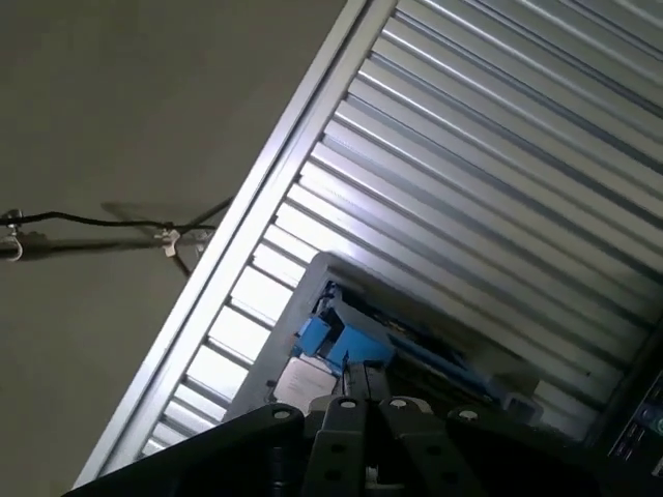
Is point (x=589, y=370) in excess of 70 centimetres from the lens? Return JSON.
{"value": false}
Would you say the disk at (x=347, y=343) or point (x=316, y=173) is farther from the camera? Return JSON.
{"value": "point (x=316, y=173)"}
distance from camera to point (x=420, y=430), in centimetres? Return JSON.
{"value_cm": 10.7}
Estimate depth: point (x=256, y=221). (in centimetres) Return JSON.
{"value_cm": 34.5}
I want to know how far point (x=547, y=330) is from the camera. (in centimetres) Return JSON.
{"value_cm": 34.4}
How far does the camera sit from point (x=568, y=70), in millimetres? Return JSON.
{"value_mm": 336}
